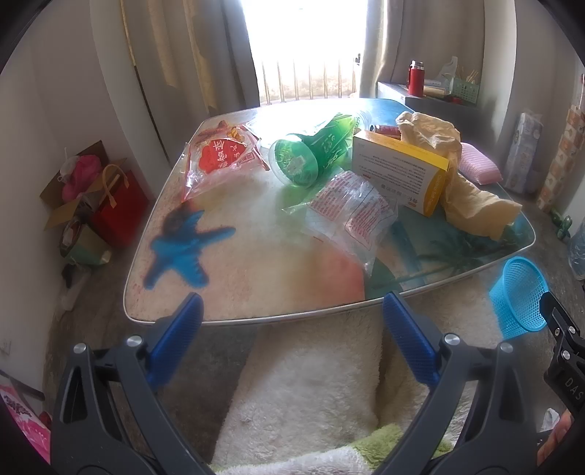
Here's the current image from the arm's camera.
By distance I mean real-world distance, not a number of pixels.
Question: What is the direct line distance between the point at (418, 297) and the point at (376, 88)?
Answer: 53.2 inches

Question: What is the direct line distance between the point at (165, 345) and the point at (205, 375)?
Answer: 24.9 inches

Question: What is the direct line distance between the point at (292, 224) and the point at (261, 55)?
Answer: 84.6 inches

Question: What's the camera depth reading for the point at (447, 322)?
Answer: 6.8 inches

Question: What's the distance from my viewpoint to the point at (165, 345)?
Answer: 2.6 inches

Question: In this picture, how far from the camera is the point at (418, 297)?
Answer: 7.7 inches

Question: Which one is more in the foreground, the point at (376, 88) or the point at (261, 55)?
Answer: The point at (376, 88)

